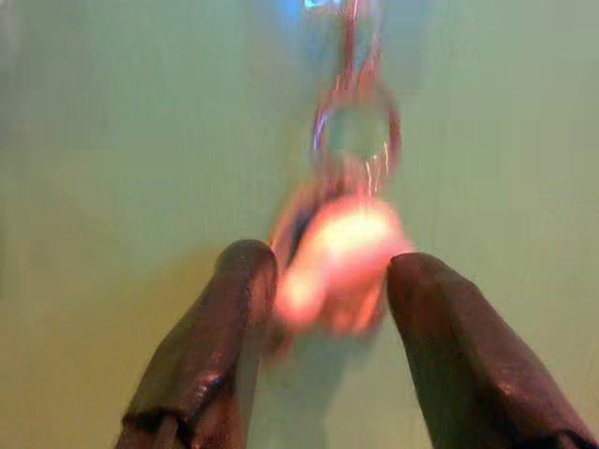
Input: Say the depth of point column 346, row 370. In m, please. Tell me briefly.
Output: The distance between the lens and point column 346, row 370 is 0.145 meters.
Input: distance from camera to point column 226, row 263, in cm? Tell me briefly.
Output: Along the camera's viewing axis, point column 226, row 263 is 8.7 centimeters out.
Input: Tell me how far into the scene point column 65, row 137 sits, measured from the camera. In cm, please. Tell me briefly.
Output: The camera is separated from point column 65, row 137 by 10.1 centimeters.
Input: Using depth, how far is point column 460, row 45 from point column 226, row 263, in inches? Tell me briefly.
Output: Straight-line distance, point column 460, row 45 to point column 226, row 263: 4.0 inches.
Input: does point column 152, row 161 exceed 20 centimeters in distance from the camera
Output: No
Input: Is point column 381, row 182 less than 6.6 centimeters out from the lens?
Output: No
